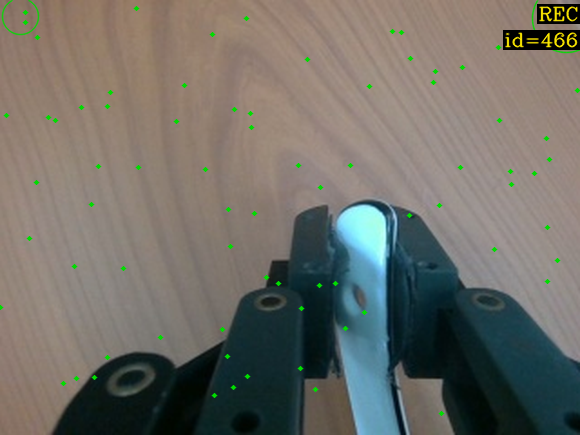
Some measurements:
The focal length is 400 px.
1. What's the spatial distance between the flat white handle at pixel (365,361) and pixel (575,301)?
3.1 in
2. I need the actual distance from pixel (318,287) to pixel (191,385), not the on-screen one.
1.1 in
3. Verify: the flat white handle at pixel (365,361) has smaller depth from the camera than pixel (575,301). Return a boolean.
true
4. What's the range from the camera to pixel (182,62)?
6.0 in
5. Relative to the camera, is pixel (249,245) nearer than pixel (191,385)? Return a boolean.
false
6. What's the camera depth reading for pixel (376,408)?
3.3 in
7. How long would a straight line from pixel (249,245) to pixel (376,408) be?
2.7 in
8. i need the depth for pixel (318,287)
2.9 in
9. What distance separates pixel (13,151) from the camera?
6.2 in
